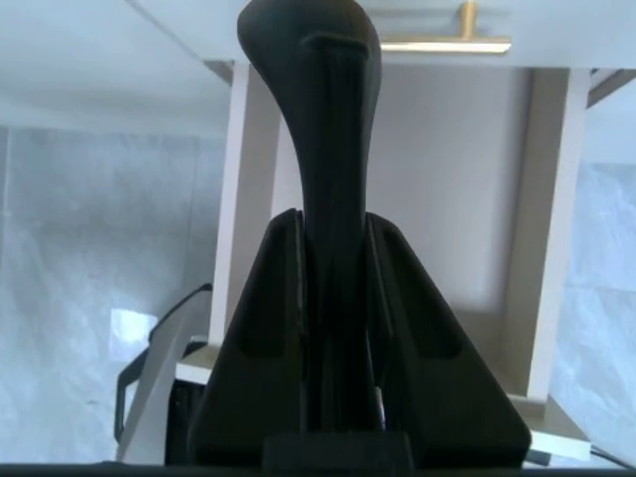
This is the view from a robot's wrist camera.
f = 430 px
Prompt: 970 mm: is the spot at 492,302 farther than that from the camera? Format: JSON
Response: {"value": false}

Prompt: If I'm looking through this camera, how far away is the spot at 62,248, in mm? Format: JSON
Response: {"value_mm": 1123}

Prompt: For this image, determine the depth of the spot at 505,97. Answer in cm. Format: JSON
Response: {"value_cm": 57.8}

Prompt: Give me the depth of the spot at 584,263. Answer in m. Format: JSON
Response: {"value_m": 0.894}

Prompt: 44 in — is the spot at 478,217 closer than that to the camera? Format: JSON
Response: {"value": true}

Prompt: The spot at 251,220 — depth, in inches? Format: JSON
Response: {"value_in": 21.3}

